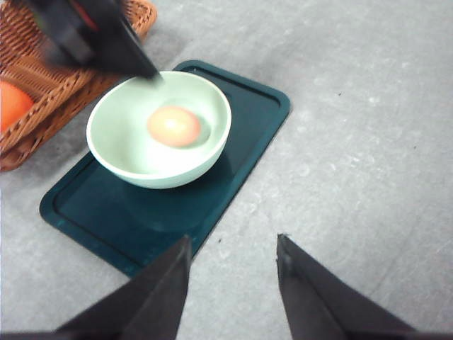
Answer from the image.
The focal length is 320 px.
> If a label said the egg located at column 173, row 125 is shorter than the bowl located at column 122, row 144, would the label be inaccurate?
No
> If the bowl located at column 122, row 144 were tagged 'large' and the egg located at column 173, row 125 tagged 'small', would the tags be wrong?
No
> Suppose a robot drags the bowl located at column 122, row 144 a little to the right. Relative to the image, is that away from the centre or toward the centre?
Toward the centre
